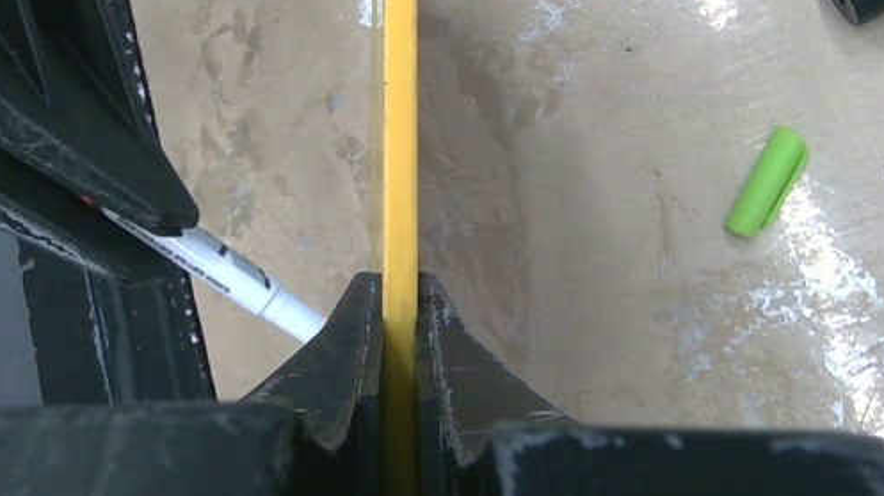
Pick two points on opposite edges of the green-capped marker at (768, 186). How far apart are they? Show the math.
Real span ≈ 4.1 cm
Edge pixels: (742, 236), (796, 136)
Span in the image = √((796 - 742)² + (236 - 136)²) = 114 px
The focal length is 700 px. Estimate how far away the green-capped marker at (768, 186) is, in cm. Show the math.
Distance from the camera = focal length · real span / span in the image = 700 · 4.1 / 114 = 25.2 cm
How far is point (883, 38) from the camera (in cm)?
24.9
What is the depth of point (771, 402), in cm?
25.6
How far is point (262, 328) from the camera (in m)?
0.35
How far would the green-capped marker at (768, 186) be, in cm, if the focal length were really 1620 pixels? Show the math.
Distance from the camera = focal length · real span / span in the image = 1620 · 4.1 / 114 = 58.3 cm
